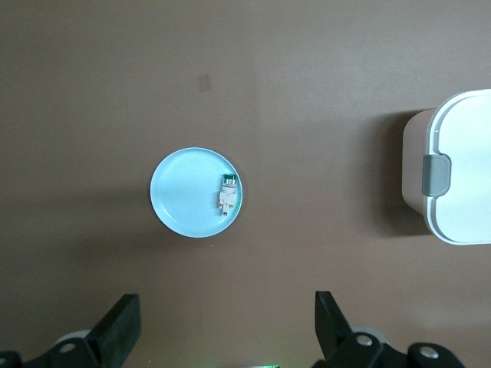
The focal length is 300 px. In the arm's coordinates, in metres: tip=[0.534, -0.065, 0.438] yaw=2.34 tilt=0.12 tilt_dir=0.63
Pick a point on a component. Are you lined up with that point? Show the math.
Component: pixel (228, 194)
Spot straight below the gripper: (246, 172)
Error right in the picture ≈ -0.035 m
Error up in the picture ≈ -0.038 m
Picture right, in the arm's axes = (cos(yaw), sin(yaw)) = (cos(2.34), sin(2.34)) = (-0.696, 0.718)
Picture up, in the arm's axes = (-sin(yaw), cos(yaw)) = (-0.718, -0.696)
Move = error right * picture right + error up * picture up = -0.035 * (-0.696, 0.718) + (-0.038) * (-0.718, -0.696) = (0.052, 0.001) m
Target = tip + move = (0.534, -0.065) + (0.052, 0.001) = (0.586, -0.064) m
Length of the move = sqrt(0.052^2 + 0.001^2) = 0.052 m
Lined up (within 0.02 m)? 0.052 >= 0.02, so no
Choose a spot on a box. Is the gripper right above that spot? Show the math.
Box: pixel (461, 176)
Spot straight below the gripper: (246, 172)
Error right in the picture ≈ 0.327 m
Error up in the picture ≈ 0.010 m
Picture right, in the arm's axes = (cos(yaw), sin(yaw)) = (cos(2.34), sin(2.34)) = (-0.696, 0.718)
Picture up, in the arm's axes = (-sin(yaw), cos(yaw)) = (-0.718, -0.696)
Move = error right * picture right + error up * picture up = 0.327 * (-0.696, 0.718) + 0.010 * (-0.718, -0.696) = (-0.235, 0.228) m
Target = tip + move = (0.534, -0.065) + (-0.235, 0.228) = (0.299, 0.163) m
Length of the move = sqrt((-0.235)^2 + 0.228^2) = 0.327 m
Lined up (within 0.02 m)? 0.327 >= 0.02, so no
